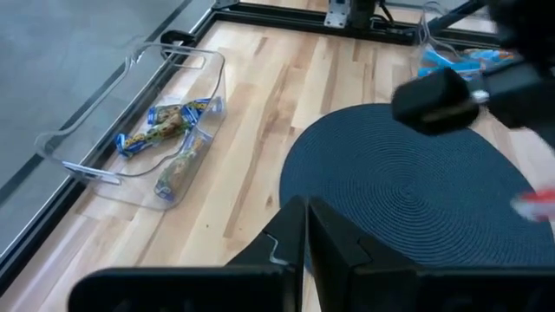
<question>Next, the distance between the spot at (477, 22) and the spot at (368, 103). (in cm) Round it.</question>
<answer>45 centimeters</answer>
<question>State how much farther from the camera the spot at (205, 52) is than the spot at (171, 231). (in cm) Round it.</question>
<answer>26 centimeters</answer>
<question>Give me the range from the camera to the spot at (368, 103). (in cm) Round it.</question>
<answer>54 centimeters</answer>
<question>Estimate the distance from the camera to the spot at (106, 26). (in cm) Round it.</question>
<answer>226 centimeters</answer>
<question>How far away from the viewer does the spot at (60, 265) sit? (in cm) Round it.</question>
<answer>35 centimeters</answer>
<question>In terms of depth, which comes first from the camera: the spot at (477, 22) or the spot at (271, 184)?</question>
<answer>The spot at (271, 184)</answer>
